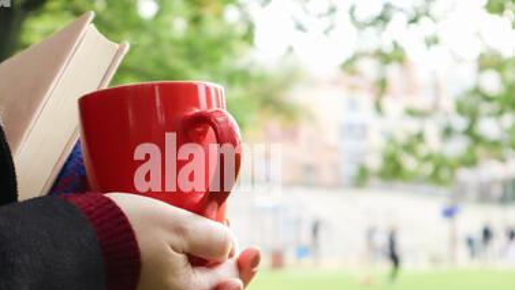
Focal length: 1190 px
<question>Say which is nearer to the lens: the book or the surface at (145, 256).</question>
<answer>surface at (145, 256)</answer>
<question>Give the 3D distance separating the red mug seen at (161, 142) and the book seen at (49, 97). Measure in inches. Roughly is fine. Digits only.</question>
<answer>3</answer>
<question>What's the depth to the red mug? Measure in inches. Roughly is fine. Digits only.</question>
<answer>27</answer>
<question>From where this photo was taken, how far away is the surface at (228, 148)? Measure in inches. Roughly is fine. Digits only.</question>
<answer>27</answer>
